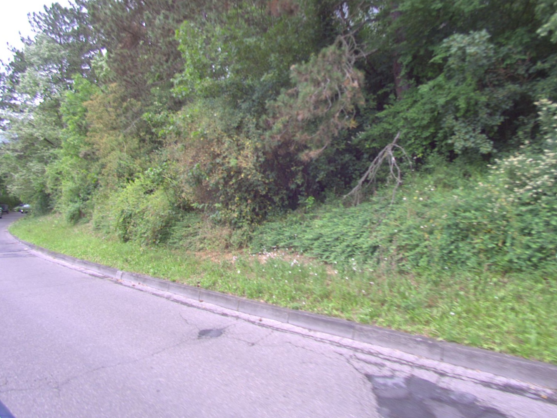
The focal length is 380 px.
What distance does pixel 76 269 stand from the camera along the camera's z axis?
421 inches

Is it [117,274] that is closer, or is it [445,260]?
[445,260]

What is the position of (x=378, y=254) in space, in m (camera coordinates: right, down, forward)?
(1.59, 0.70, 6.03)

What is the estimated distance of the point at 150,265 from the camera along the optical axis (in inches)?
351

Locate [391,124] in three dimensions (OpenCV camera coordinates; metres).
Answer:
(2.38, -1.74, 8.03)

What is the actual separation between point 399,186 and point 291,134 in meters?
2.30

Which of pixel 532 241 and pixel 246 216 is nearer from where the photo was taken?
pixel 532 241

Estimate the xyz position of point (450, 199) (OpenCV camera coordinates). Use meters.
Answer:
(2.85, -0.15, 6.26)

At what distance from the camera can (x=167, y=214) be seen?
10.6 metres

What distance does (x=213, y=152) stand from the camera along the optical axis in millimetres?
8085

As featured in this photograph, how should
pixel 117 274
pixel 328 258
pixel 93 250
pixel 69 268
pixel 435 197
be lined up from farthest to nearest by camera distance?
pixel 93 250 → pixel 69 268 → pixel 117 274 → pixel 328 258 → pixel 435 197

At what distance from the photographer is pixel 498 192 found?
526 cm

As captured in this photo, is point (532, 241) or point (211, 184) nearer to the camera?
point (532, 241)

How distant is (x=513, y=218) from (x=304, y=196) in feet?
18.0

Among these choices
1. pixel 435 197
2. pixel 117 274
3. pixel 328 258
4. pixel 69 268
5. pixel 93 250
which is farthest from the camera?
pixel 93 250

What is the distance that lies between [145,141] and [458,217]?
49.4 ft

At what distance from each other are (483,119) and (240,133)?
4.89 m

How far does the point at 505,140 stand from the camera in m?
7.37

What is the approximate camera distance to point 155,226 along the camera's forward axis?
10008 millimetres

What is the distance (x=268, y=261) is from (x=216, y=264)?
1.46m

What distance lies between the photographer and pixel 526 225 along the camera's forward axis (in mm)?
4987

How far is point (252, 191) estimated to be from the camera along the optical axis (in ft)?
27.3

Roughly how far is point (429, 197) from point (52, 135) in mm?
30466
